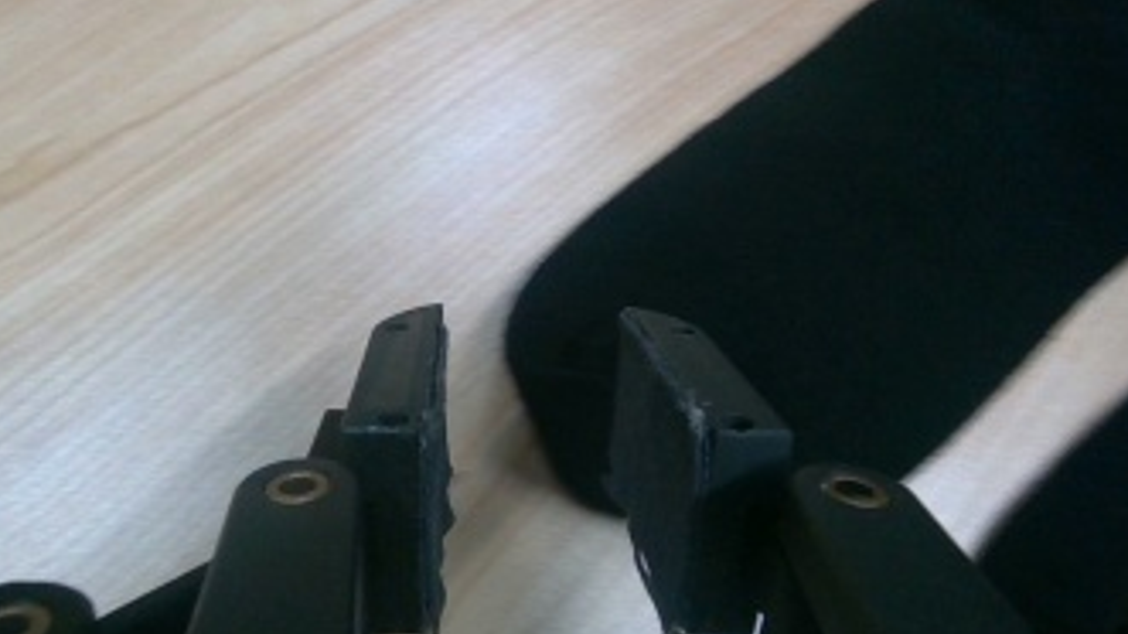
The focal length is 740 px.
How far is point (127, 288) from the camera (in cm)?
14.1
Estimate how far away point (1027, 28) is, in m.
0.178
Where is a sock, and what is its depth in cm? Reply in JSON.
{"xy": [887, 219], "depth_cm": 15.9}
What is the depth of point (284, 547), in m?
0.064
